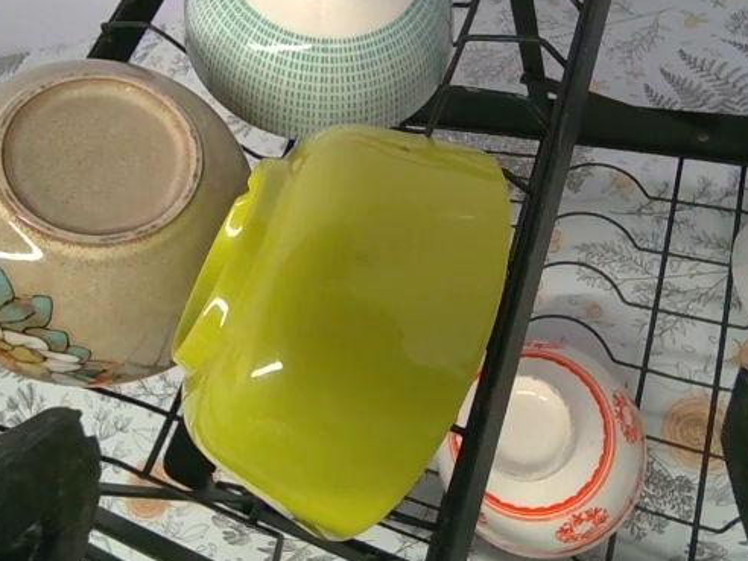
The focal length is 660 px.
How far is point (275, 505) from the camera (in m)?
0.154
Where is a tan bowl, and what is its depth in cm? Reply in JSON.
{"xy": [85, 180], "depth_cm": 19.0}
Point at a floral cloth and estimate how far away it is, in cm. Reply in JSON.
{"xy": [744, 32], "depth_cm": 46.2}
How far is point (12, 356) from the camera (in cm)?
20.1
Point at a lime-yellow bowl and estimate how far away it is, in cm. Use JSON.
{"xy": [341, 313], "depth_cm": 13.8}
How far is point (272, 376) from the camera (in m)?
0.138
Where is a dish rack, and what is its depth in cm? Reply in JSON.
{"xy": [555, 119], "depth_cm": 18.8}
